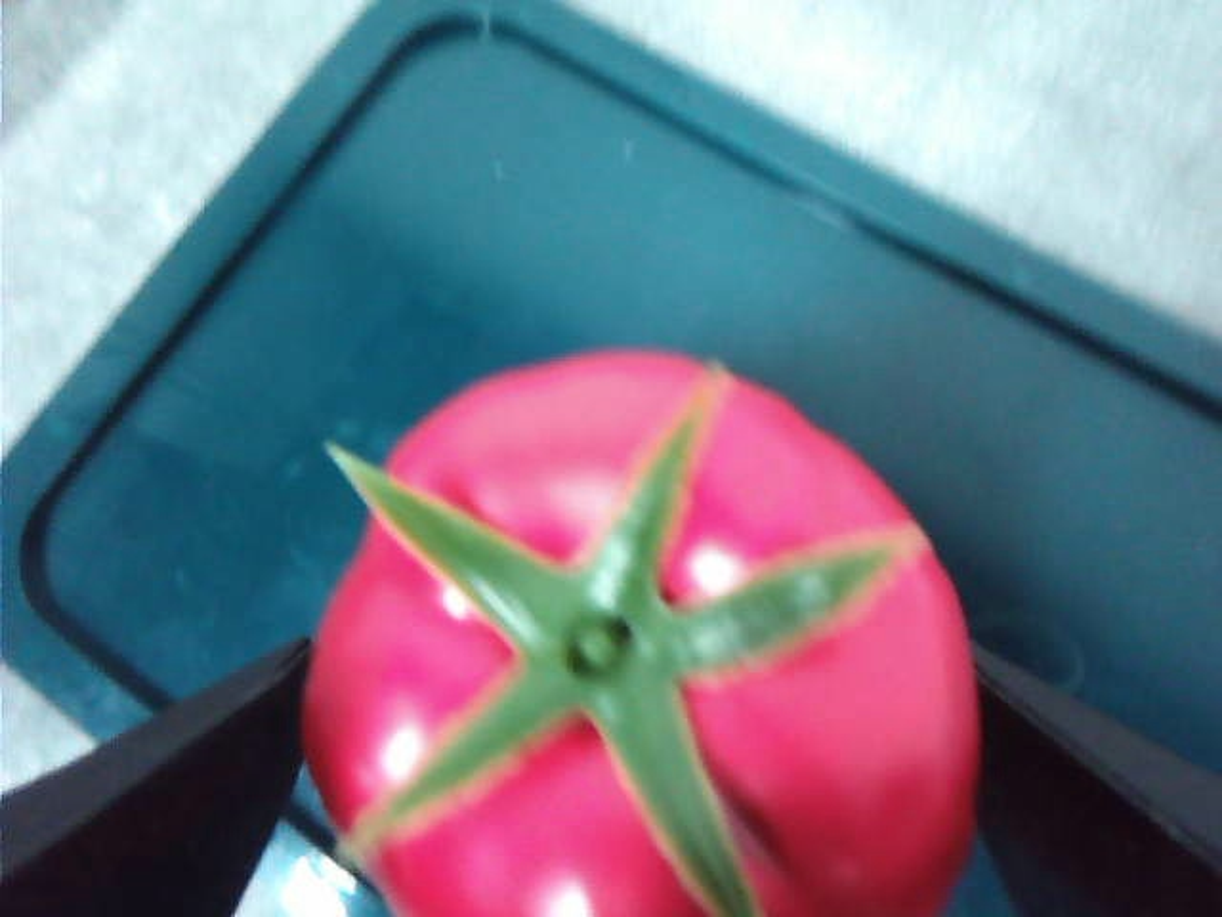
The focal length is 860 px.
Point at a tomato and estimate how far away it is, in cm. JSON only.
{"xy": [642, 667], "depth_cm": 7.9}
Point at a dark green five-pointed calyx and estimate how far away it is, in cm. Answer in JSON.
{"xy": [608, 654], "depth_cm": 8.0}
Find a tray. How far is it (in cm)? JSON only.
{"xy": [489, 190], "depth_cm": 16.6}
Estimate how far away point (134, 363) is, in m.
0.164
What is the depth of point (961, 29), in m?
0.167
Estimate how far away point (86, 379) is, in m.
0.163
